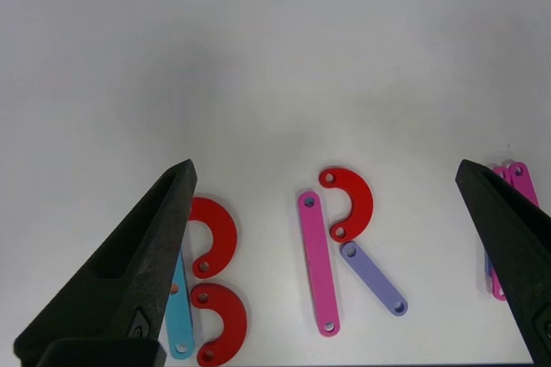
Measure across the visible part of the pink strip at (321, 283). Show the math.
True size ~ 13.2 cm
Endpoints: (307, 191), (330, 335)
Apparent size = sqrt((330 - 307)**2 + (335 - 191)**2) = 146 px
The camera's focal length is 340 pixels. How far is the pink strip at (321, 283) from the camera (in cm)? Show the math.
Depth = focal length * true size / apparent size = 340 * 13.2 / 146 = 30.7 cm
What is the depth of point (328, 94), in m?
0.314
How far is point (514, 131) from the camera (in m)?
0.340
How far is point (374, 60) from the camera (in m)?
0.321
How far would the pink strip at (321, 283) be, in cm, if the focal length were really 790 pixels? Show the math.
Depth = focal length * true size / apparent size = 790 * 13.2 / 146 = 71.4 cm
